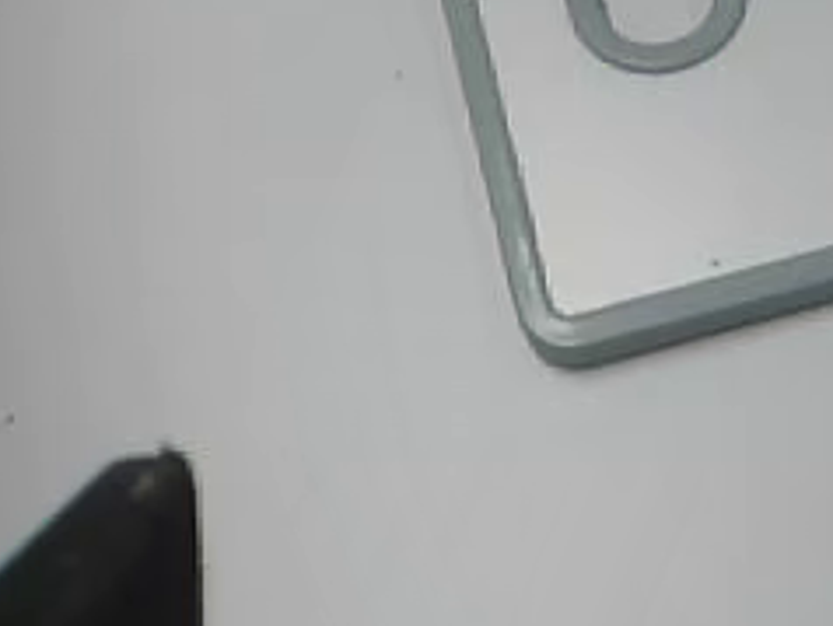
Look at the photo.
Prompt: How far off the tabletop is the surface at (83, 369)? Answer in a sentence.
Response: Relative to the tabletop, the height of the surface at (83, 369) is 0.0 centimetres.

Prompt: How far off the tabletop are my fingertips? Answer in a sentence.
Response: To bring its tips level with the tabletop, the hand must descend 21.6 centimetres.

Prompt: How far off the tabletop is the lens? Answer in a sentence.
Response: The lens's height over the tabletop is 33.8 centimetres.

